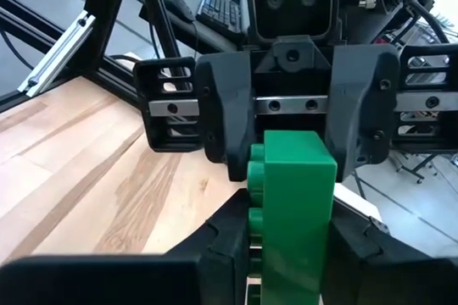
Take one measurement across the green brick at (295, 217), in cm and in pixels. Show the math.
Real size ≈ 2.4 cm
Endpoints: (248, 217), (331, 217)
Size in the image = 331 - 248 = 83 px
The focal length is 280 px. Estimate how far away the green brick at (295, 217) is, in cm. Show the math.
Distance from the camera = focal length · real size / size in the image = 280 · 2.4 / 83 = 8.1 cm
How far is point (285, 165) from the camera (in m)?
0.07
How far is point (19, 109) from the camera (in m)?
0.36
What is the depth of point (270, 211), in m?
0.08
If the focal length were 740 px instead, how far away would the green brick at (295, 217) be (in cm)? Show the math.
Distance from the camera = focal length · real size / size in the image = 740 · 2.4 / 83 = 21.4 cm
